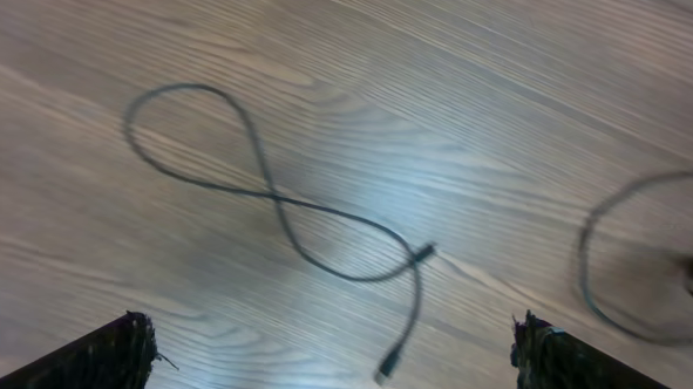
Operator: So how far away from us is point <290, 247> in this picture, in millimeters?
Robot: It's roughly 418 mm from the lens.
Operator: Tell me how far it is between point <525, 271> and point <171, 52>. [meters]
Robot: It's about 0.464 m.
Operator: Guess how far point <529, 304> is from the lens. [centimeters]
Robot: 44.0 cm from the camera.
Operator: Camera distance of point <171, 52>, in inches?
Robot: It's about 16.0 in away.
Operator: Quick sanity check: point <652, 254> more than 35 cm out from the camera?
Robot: Yes
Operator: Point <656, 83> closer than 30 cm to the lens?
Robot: No
